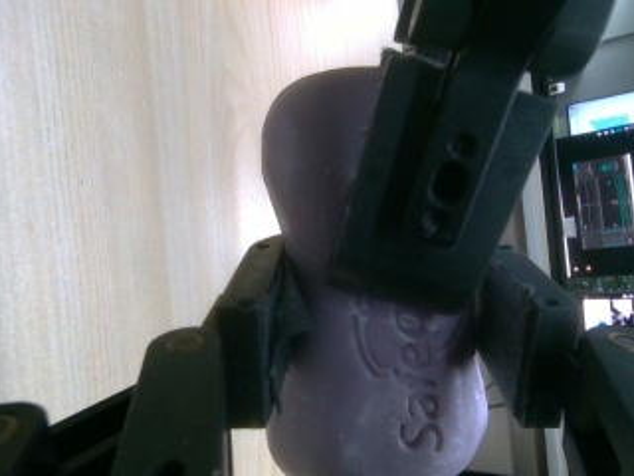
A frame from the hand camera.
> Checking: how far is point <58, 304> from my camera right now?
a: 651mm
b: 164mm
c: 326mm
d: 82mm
b
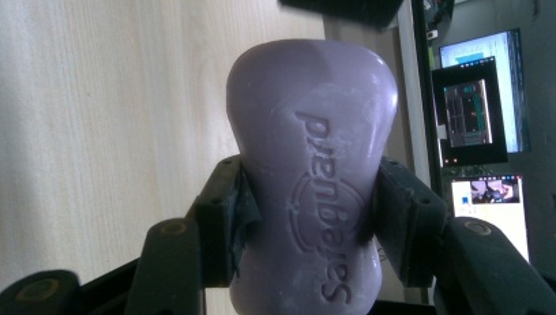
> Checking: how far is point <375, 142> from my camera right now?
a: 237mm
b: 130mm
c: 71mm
c
